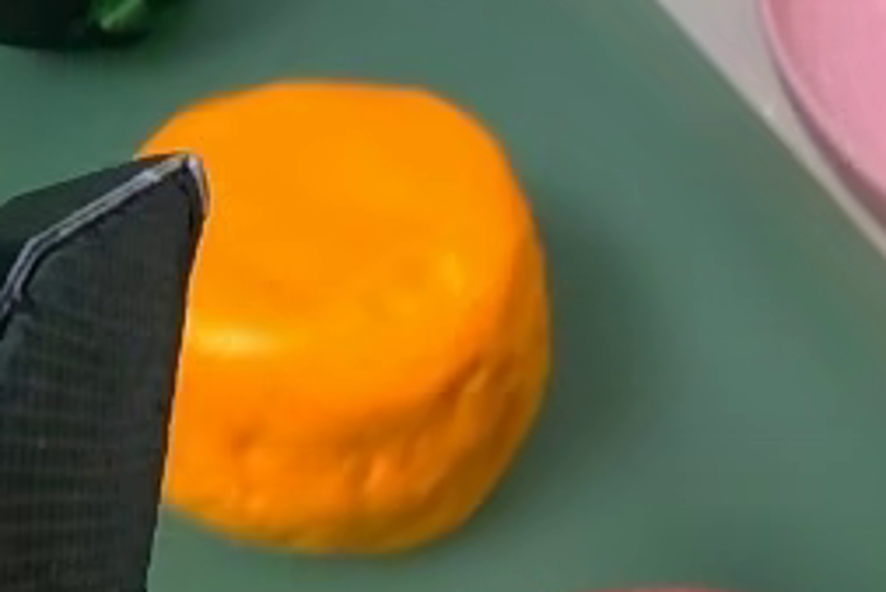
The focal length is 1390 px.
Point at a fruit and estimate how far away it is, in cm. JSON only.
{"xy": [369, 324], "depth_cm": 18.4}
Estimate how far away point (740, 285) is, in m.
0.261
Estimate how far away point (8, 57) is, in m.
0.299
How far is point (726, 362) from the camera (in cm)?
24.7
